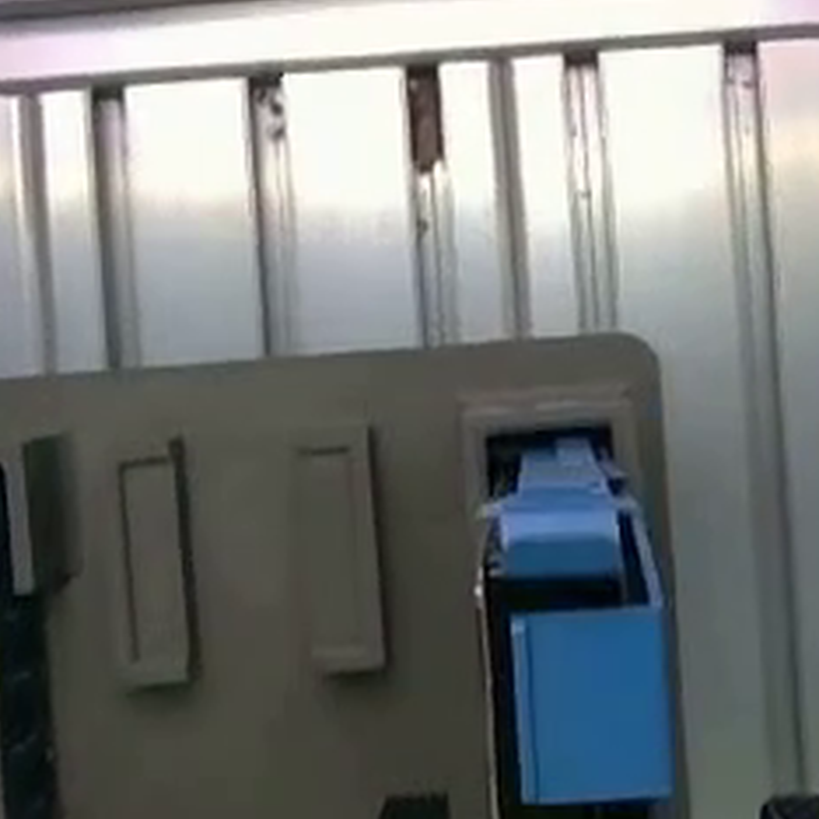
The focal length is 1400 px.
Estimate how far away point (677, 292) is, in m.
0.349
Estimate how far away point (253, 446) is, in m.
0.339
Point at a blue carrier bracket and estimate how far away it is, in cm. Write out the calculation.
Pixel: (579, 596)
Endpoints: (510, 625), (664, 613)
Size in the image = √((664 − 510)² + (625 − 613)²) = 154 px
Real size ≈ 2.1 cm
Depth = focal length × real size ÷ size in the image = 1400 × 2.1 ÷ 154 = 19.1 cm
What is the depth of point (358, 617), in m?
0.331
